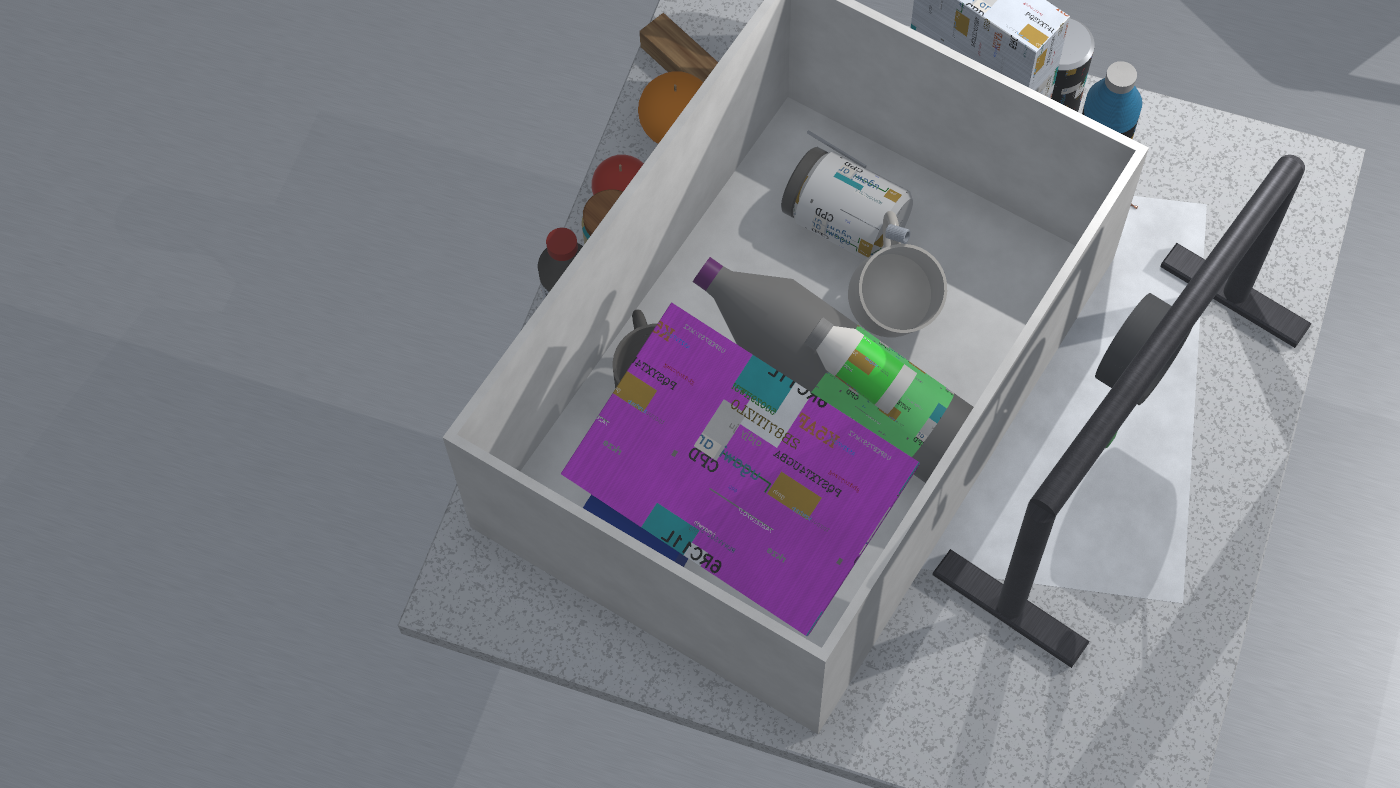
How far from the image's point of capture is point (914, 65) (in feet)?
7.156

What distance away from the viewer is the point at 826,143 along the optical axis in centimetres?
228.2

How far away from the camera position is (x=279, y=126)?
3111 millimetres

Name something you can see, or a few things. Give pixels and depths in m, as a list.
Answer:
- bottle (779, 343): 2.105 m
- cap (897, 233): 2.150 m

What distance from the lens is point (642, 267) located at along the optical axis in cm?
221.6

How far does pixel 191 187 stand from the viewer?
3.072 m

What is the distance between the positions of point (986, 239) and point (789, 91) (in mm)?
270

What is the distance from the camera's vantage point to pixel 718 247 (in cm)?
229.7

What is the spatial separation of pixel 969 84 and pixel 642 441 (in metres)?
0.483

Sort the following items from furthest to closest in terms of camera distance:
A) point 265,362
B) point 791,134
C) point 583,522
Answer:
1. point 265,362
2. point 791,134
3. point 583,522

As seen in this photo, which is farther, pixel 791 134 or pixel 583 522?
pixel 791 134

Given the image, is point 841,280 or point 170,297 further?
point 170,297

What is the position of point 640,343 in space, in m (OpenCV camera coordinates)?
(-0.059, -0.050, 2.173)

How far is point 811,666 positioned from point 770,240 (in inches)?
21.91

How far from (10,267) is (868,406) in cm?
145.3

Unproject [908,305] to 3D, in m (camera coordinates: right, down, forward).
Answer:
(0.212, -0.090, 2.231)

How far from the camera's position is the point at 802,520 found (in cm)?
203.1

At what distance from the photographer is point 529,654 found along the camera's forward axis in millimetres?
2116
